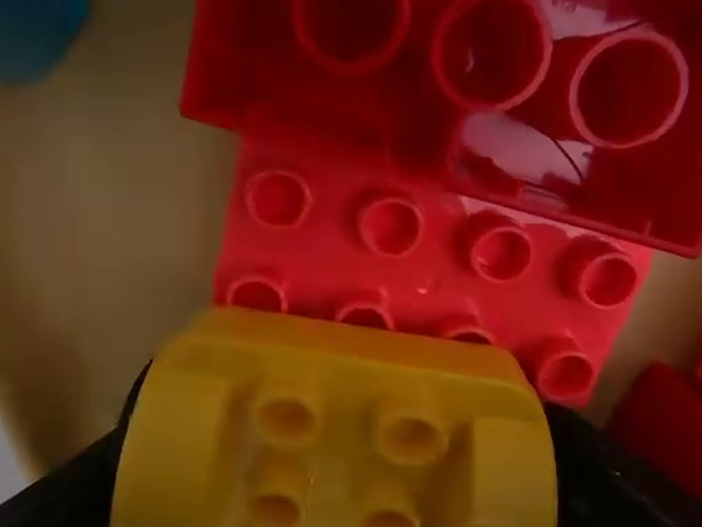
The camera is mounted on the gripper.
How much distance separates the camera from the spot at pixel 129,324? -> 3.9 inches
Work out how far the spot at pixel 190,150 is from the camera's viewpoint. -> 3.4 inches
What's the camera's distance to the yellow block at 339,359? -> 2.6 inches
How far from the camera would you say the spot at pixel 638,325 is? -> 3.7 inches
Along the viewing direction, how far away is the spot at pixel 700,525? -> 2.2 inches
Can you estimate how far the spot at pixel 638,325 is from the spot at pixel 516,450? -> 1.9 inches
what is distance of the spot at pixel 253,365 to the camera -> 2.6 inches
